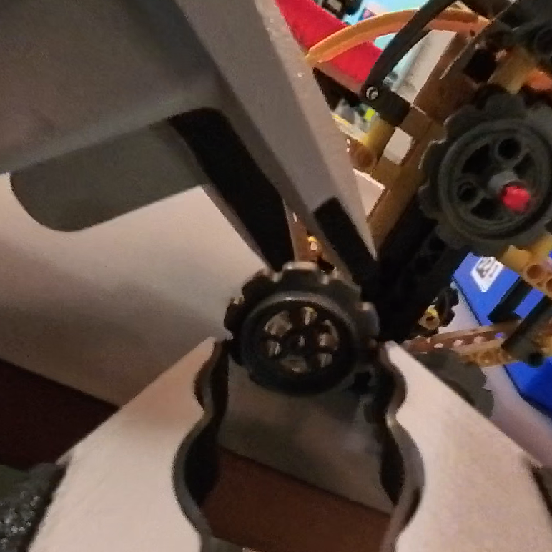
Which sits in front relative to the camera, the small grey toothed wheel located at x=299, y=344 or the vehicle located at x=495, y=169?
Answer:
the small grey toothed wheel
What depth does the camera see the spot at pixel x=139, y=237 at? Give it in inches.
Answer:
about 9.2 inches
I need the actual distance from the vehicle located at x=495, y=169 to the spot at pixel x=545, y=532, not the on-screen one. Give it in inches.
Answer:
about 4.5 inches
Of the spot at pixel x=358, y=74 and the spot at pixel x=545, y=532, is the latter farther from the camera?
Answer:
no
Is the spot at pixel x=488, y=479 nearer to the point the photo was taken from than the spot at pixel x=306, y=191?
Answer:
yes
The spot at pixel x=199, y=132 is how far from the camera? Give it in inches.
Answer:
about 6.5 inches
